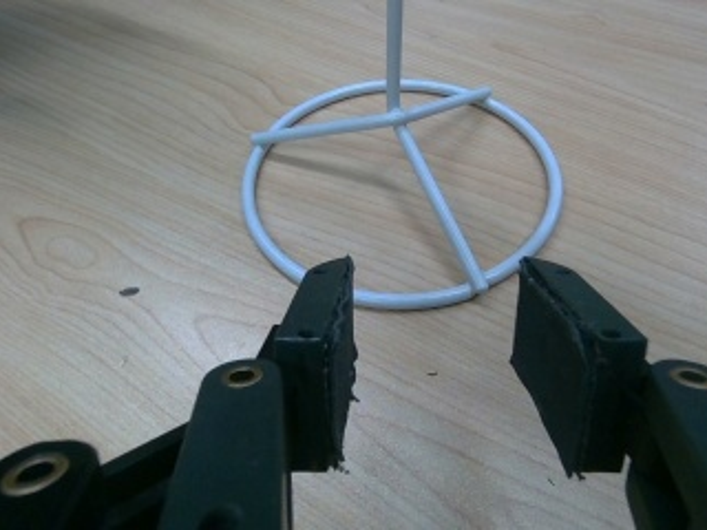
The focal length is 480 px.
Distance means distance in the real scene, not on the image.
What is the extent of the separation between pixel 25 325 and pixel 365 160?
0.145 meters

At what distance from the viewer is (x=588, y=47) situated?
0.261 metres

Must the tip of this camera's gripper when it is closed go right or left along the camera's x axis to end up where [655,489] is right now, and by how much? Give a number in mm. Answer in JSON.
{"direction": "right", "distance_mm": 23}

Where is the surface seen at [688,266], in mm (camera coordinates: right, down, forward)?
(126, 0, 170)

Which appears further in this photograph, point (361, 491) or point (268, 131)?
point (268, 131)

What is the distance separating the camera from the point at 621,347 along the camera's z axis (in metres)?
0.067

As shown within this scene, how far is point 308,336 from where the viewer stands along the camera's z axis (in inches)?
2.91

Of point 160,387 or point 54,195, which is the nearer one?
point 160,387

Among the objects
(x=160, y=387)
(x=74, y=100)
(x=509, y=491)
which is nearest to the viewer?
(x=509, y=491)

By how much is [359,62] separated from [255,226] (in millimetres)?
128

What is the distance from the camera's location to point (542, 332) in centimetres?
8.6

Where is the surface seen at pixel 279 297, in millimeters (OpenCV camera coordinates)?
(-26, 12, 177)

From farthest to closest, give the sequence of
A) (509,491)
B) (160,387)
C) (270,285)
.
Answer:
(270,285), (160,387), (509,491)

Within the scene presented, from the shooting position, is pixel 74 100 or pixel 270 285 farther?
pixel 74 100

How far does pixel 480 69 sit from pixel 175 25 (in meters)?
0.189

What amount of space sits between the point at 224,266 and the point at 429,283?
78 mm

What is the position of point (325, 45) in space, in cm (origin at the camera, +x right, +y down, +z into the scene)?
(-1.5, -12.7, 27.8)

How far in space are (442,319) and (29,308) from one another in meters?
0.149

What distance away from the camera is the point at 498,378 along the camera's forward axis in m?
0.151

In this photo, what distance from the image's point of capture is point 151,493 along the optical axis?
65 millimetres

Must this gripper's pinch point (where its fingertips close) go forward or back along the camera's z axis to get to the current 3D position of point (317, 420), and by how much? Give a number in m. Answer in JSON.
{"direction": "back", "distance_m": 0.036}

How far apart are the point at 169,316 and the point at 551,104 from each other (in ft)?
0.656

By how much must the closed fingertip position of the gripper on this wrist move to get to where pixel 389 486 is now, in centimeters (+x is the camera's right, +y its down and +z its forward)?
(-0.8, 5.7, 2.4)

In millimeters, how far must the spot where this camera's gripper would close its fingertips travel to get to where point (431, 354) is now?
53

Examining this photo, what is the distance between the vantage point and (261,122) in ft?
0.785

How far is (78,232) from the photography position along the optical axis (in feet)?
0.670

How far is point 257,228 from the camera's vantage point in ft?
0.629
